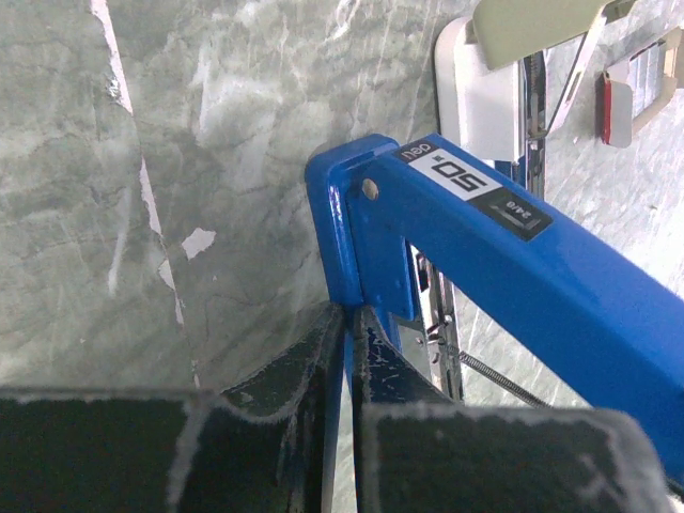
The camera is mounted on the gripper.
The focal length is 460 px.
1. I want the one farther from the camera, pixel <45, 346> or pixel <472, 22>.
pixel <472, 22>
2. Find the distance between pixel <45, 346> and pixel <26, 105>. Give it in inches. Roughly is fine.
about 2 in
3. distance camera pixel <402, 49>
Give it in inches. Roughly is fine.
about 6 in
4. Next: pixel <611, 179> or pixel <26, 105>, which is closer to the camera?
pixel <26, 105>
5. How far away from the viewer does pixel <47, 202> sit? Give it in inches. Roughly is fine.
about 4 in
